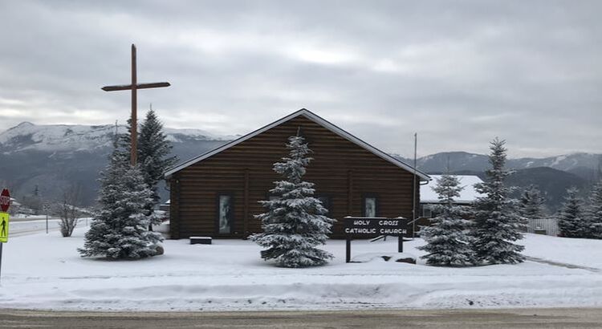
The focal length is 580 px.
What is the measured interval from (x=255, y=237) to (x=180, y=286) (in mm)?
5675

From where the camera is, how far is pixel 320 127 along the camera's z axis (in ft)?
94.0

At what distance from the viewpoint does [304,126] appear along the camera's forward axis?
28484 mm

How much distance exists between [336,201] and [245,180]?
4.69 metres

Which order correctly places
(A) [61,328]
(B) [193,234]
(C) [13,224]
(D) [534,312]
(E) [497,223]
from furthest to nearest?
1. (C) [13,224]
2. (B) [193,234]
3. (E) [497,223]
4. (D) [534,312]
5. (A) [61,328]

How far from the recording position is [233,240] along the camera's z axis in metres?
27.5

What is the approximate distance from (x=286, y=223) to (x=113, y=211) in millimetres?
5883

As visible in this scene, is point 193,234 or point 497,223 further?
point 193,234

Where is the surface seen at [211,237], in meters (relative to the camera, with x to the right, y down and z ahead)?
(-4.22, 3.46, 27.09)

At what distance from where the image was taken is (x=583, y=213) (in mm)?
43688

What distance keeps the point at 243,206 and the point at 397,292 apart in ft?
51.4

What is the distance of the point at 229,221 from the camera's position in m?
28.1

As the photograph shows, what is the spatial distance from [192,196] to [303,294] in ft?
52.2

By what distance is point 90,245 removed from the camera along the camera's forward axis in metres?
19.0

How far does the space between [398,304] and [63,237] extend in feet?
78.9

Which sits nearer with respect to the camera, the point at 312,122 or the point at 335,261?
the point at 335,261

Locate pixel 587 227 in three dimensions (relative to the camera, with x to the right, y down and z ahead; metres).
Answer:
(21.31, 4.68, 42.72)

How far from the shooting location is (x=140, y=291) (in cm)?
1246

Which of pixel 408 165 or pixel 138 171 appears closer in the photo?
pixel 138 171

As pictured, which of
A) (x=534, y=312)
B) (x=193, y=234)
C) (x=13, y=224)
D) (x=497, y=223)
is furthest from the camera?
(x=13, y=224)

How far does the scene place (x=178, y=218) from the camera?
2759 centimetres

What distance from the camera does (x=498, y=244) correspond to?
18703 mm

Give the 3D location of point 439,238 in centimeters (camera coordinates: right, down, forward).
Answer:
(442, 237, 1836)
